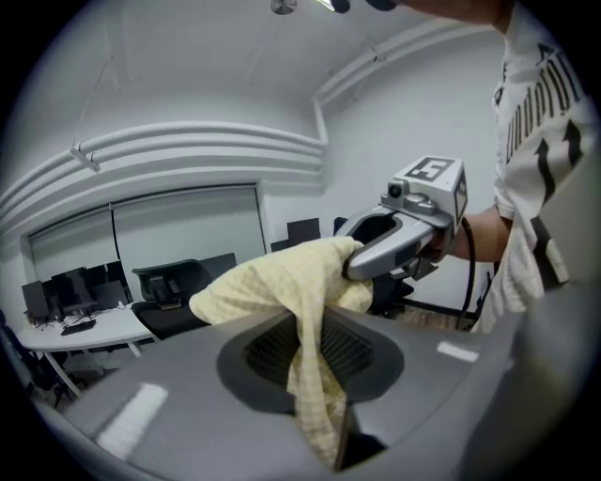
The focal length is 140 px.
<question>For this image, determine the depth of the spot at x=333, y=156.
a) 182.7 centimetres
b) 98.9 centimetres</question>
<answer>a</answer>
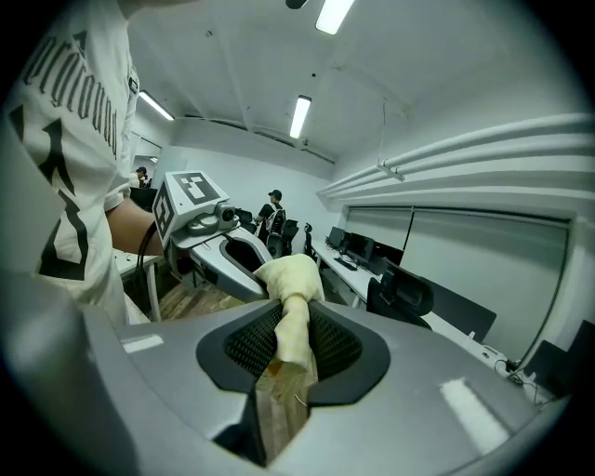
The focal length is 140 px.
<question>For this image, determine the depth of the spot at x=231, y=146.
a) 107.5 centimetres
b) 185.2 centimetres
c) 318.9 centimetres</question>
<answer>c</answer>
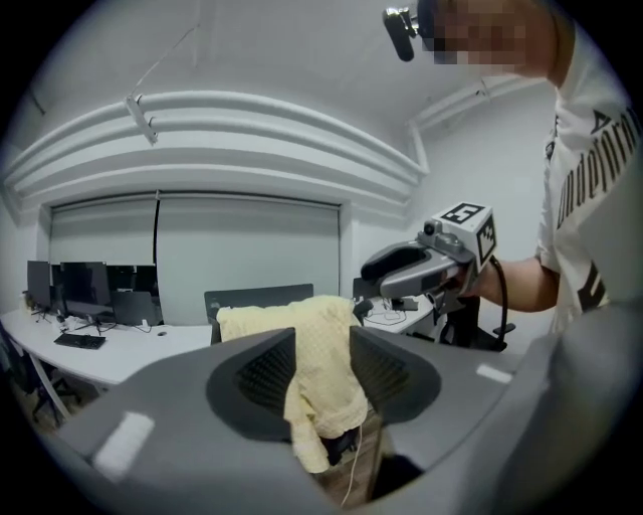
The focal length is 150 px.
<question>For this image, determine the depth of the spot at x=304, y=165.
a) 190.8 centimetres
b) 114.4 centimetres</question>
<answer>b</answer>
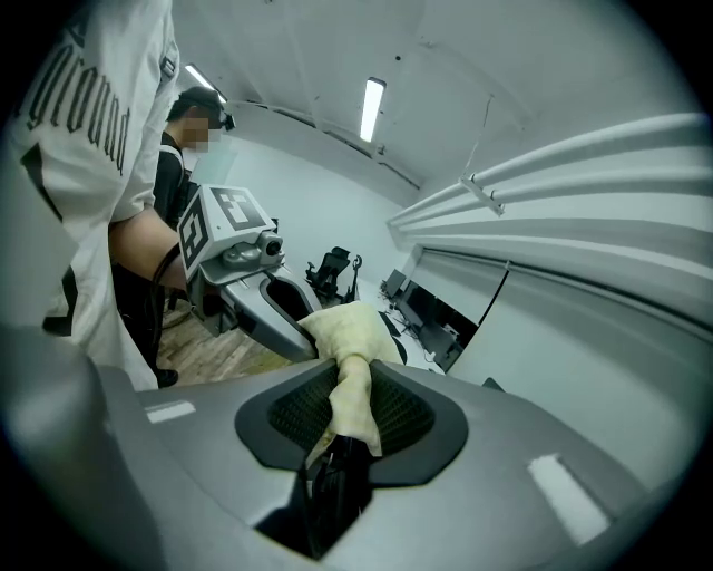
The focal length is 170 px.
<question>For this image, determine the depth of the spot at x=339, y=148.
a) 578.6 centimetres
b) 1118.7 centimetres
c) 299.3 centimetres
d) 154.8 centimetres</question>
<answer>c</answer>
